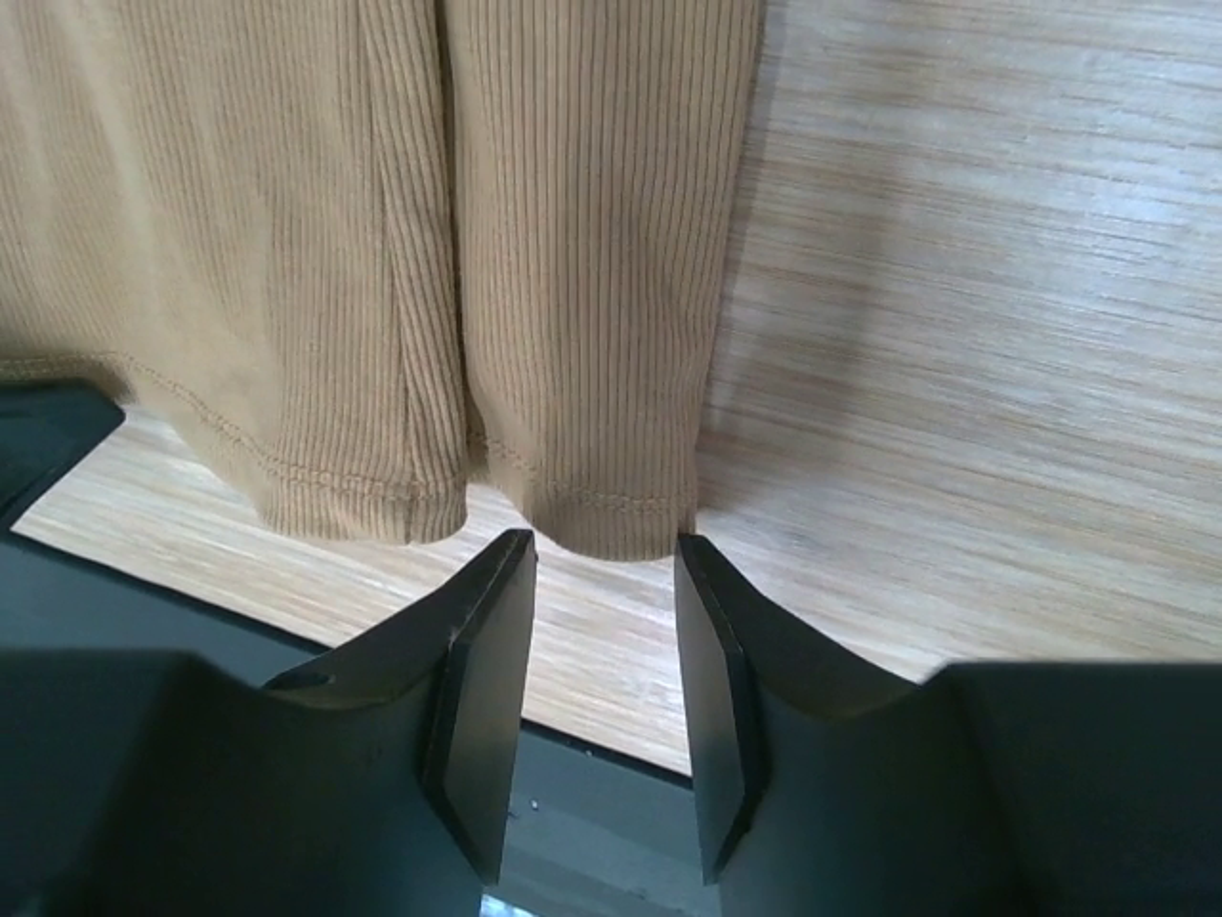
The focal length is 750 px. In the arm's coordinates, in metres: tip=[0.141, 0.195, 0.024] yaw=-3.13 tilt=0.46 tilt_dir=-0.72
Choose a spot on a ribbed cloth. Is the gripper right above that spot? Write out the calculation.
Ribbed cloth: pixel (396, 247)
Spot straight below the gripper: (599, 547)
Offset right in the picture ~ -0.034 m
Offset up in the picture ~ 0.057 m
Picture right, in the arm's axes = (cos(yaw), sin(yaw)) = (cos(-3.13), sin(-3.13)) = (-1.000, -0.012)
Picture up, in the arm's axes = (-sin(yaw), cos(yaw)) = (0.012, -1.000)
Move = offset right * picture right + offset up * picture up = -0.034 * (-1.000, -0.012) + 0.057 * (0.012, -1.000) = (0.035, -0.057) m
New position = tip + move = (0.141, 0.195) + (0.035, -0.057) = (0.176, 0.138) m
Distance to move = sqrt(0.035**2 + (-0.057)**2) = 0.067 m
Lined up (within 0.02 m)? 0.067 >= 0.02, so no
